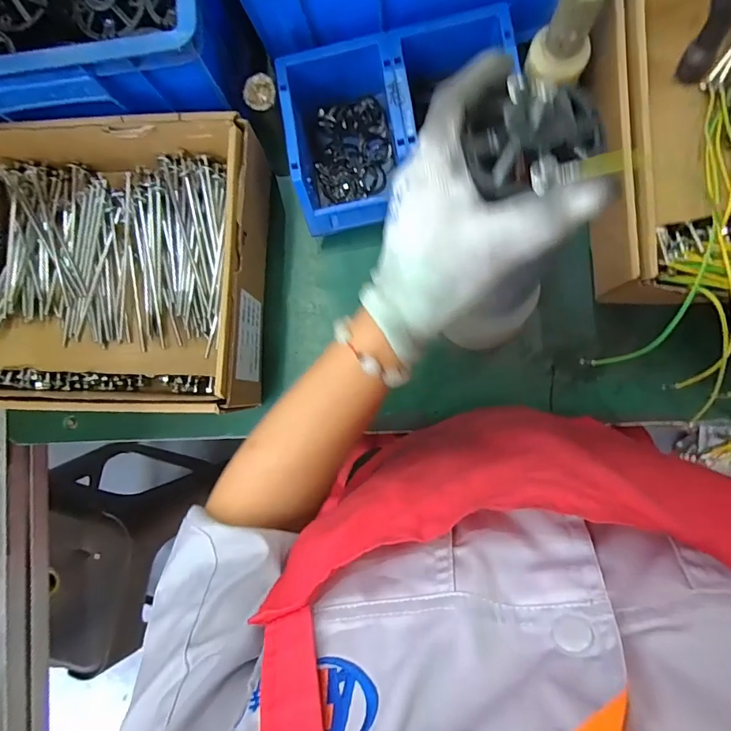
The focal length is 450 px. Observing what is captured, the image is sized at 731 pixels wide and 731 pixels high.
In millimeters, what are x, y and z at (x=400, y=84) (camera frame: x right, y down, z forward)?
(32, -252, 404)

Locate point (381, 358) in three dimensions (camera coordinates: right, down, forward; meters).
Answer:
(0.010, -0.004, 0.268)

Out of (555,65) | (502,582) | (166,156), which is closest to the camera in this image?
(502,582)

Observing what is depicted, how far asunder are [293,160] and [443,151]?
221 millimetres

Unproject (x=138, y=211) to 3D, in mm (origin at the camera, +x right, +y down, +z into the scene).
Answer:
(-227, -153, 450)

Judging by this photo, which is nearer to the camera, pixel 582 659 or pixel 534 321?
pixel 582 659

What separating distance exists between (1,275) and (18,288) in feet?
0.086

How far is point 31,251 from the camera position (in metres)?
0.462

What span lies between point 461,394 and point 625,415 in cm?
15.6

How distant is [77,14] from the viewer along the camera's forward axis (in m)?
0.451

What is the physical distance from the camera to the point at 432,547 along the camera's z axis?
0.715 feet

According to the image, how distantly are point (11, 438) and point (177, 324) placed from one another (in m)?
0.259

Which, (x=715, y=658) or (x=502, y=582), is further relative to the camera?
(x=502, y=582)

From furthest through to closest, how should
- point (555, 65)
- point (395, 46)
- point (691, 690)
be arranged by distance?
point (395, 46), point (555, 65), point (691, 690)

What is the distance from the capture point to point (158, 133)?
411 mm

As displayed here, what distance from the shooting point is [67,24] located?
0.454 m

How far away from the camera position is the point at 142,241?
45.1 centimetres

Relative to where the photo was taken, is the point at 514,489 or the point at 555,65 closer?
the point at 514,489

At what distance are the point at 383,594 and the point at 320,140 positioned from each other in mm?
447

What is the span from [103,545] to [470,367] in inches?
29.39

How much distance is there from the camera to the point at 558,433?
0.282 m

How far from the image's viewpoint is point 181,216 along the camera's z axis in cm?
44.5

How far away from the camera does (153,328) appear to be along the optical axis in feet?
1.444
